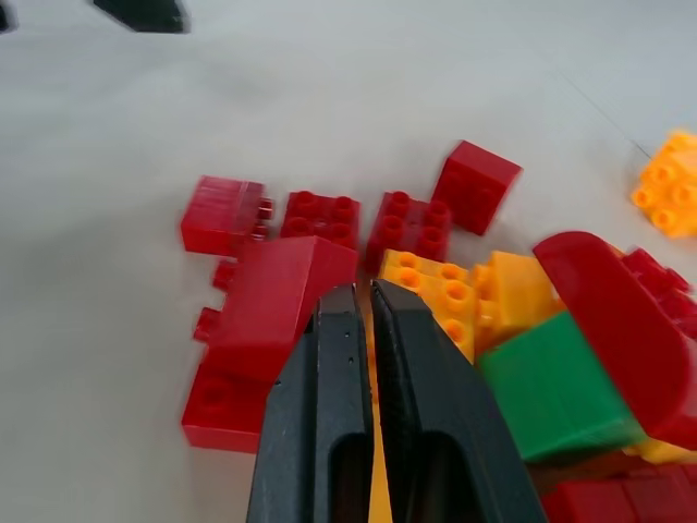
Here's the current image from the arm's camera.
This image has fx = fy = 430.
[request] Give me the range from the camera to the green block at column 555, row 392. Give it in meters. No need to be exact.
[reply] 0.12m.
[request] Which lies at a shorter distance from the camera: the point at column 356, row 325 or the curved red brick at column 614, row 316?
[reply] The point at column 356, row 325.
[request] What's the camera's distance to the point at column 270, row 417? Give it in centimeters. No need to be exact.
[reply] 6cm.
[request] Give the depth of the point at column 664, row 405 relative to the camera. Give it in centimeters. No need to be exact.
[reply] 9cm.
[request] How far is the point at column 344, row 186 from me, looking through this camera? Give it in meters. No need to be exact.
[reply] 0.21m.
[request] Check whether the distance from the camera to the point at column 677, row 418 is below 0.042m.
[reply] No.
